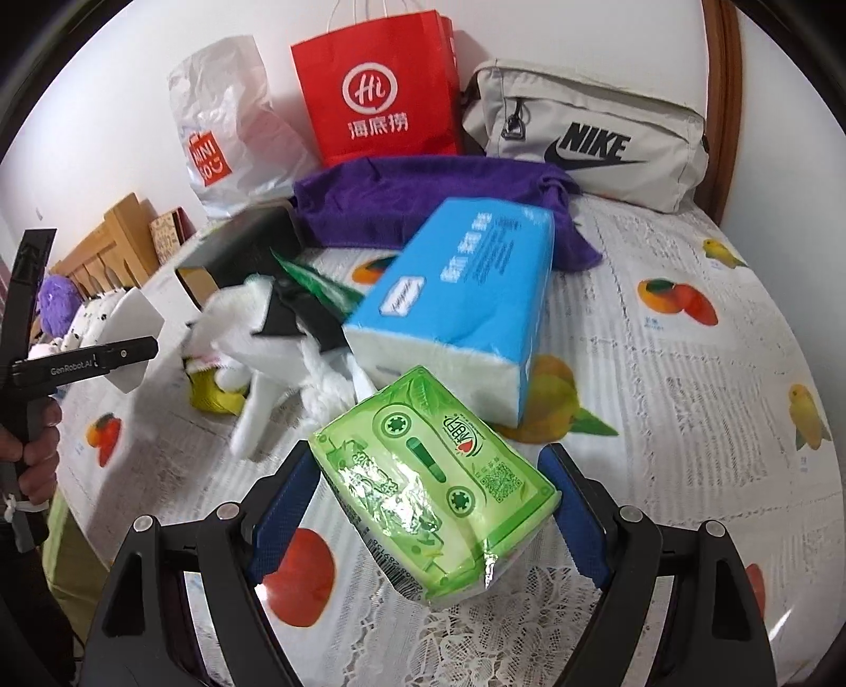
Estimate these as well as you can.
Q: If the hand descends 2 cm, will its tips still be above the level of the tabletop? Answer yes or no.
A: yes
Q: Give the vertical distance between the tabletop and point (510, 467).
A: around 5.7 cm
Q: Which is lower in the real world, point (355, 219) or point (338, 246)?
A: point (338, 246)
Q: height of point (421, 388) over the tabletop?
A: around 6.0 cm
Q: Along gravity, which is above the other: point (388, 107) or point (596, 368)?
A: point (388, 107)
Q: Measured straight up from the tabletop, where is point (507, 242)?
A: around 5.9 cm
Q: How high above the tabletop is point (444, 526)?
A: around 5.8 cm
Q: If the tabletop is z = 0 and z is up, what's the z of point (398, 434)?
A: around 6.2 cm
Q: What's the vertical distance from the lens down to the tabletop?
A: around 15.5 cm
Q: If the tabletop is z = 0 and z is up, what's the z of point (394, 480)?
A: around 6.1 cm
